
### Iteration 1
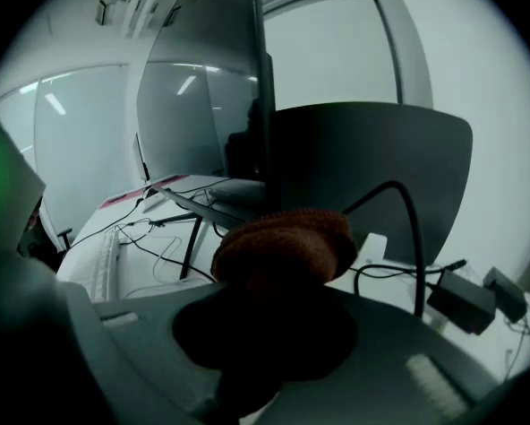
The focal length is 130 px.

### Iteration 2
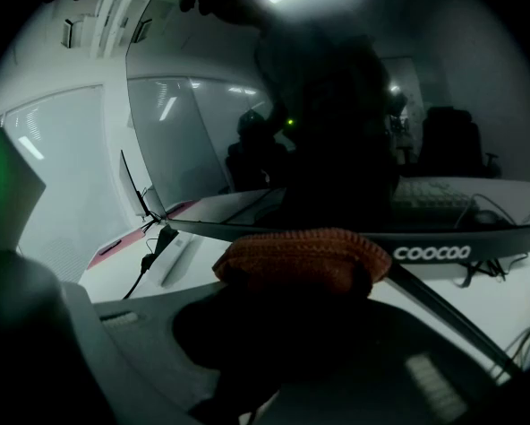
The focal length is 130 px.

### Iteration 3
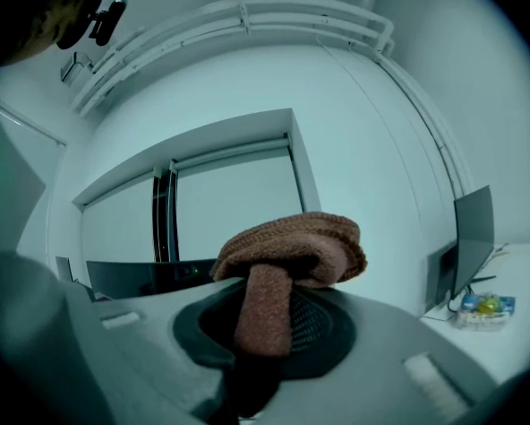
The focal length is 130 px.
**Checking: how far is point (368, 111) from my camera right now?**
52.1 cm

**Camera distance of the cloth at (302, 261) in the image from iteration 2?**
7.1 cm

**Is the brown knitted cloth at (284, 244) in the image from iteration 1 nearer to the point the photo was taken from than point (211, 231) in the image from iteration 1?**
yep

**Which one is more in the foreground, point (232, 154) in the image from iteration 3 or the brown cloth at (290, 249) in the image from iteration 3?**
the brown cloth at (290, 249) in the image from iteration 3

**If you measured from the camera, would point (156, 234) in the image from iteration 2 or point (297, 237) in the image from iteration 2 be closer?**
point (297, 237) in the image from iteration 2

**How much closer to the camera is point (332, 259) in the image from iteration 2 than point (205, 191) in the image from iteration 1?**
7.9 cm

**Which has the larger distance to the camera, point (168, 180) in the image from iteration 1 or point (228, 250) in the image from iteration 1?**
point (168, 180) in the image from iteration 1

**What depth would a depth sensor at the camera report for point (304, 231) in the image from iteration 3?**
8.3 cm

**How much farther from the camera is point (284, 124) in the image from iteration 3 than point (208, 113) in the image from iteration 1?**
53.1 cm

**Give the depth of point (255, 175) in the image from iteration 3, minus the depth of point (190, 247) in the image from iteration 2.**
35.5 cm

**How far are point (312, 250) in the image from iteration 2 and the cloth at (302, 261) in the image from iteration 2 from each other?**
0.9 cm

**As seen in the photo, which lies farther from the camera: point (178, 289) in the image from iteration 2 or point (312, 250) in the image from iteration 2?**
point (178, 289) in the image from iteration 2

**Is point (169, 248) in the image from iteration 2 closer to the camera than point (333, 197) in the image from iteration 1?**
nope

